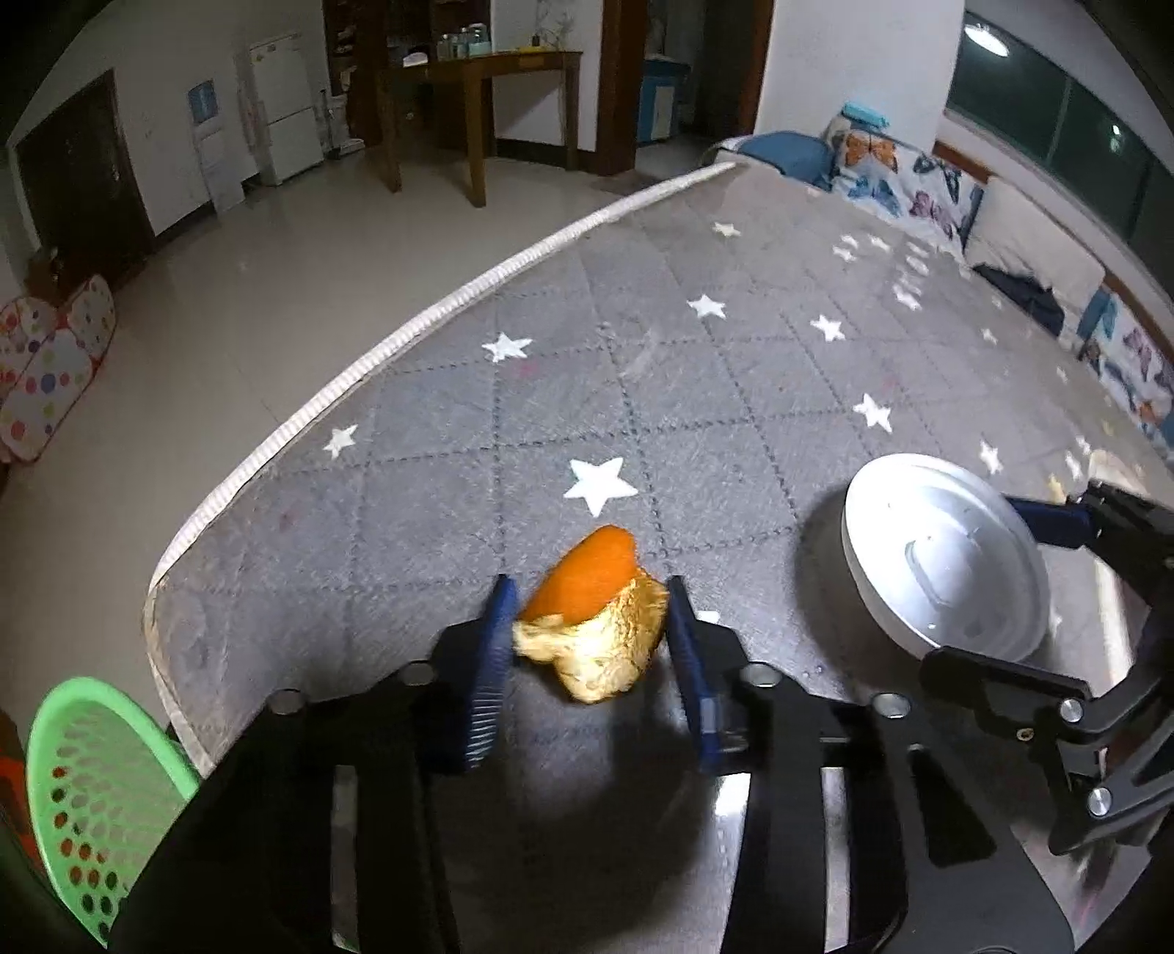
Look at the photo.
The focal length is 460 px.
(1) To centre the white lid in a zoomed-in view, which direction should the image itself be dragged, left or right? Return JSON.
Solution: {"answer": "left"}
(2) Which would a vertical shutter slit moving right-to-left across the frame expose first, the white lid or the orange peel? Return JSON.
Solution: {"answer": "the white lid"}
